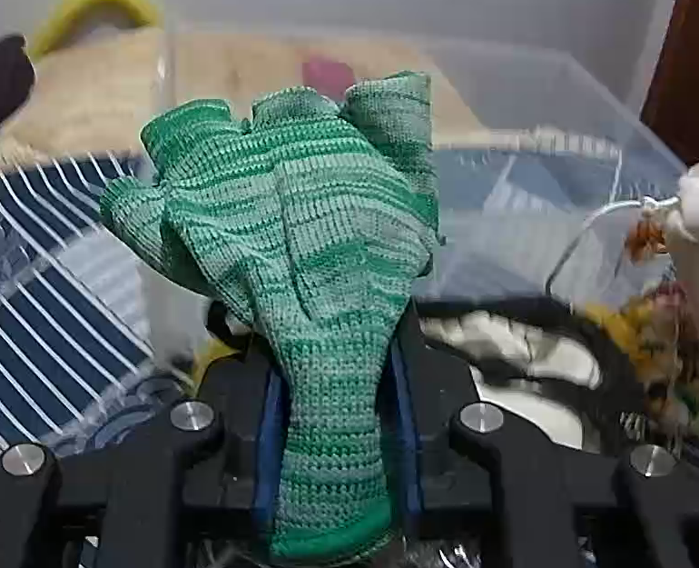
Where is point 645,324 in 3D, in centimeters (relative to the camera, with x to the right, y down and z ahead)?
(14.1, 2.5, 24.2)

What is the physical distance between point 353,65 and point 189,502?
0.276m

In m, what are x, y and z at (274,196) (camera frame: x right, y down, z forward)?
(-0.015, -0.017, 0.108)

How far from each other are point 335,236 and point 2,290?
0.190 meters

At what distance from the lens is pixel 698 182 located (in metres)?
0.174

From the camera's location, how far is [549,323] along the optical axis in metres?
0.186

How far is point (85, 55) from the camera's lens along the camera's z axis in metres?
0.716

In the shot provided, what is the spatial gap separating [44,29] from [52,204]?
136.2 centimetres

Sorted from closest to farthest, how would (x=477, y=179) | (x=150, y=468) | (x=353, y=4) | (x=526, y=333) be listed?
(x=150, y=468), (x=526, y=333), (x=477, y=179), (x=353, y=4)

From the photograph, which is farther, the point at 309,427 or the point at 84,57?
the point at 84,57

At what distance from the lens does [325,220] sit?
10.5 cm

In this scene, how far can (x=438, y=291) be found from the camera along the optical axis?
0.217 metres

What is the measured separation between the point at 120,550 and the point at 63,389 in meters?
0.161

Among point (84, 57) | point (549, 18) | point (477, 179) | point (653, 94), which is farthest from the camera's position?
point (653, 94)

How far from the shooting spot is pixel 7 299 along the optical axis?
0.706 ft

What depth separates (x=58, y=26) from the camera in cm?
125.8

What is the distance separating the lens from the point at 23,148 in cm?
29.4

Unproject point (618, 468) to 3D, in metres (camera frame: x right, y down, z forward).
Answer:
(0.040, 0.030, 0.076)

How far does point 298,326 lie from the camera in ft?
0.327

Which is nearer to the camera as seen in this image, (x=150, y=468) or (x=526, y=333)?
(x=150, y=468)

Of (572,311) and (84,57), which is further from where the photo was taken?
(84,57)

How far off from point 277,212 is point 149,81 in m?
0.633

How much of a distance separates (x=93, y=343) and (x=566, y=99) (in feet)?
1.007
